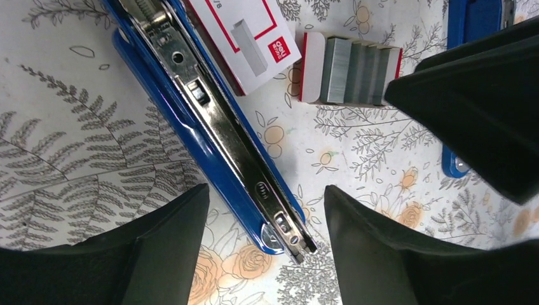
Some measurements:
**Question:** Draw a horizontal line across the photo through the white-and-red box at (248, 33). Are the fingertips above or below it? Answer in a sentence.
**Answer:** In the photo, the fingertips are below the white-and-red box at (248, 33).

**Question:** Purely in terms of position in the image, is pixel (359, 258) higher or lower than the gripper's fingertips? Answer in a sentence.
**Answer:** In the image, pixel (359, 258) appears lower than the gripper's fingertips.

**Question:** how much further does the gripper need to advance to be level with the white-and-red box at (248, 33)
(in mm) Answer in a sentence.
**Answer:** Moving straight along its axis, the tool tip reaches the level of the white-and-red box at (248, 33) after 47 mm.

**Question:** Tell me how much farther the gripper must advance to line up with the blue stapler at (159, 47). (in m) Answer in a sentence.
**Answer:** In the gripper's forward direction, the gap from the tips to the blue stapler at (159, 47) measures 0.015 m.

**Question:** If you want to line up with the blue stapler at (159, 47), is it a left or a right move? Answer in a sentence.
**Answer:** With the gripper as reference, the blue stapler at (159, 47) sits to the left.

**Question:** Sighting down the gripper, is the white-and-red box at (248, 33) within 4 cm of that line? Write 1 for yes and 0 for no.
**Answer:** 0

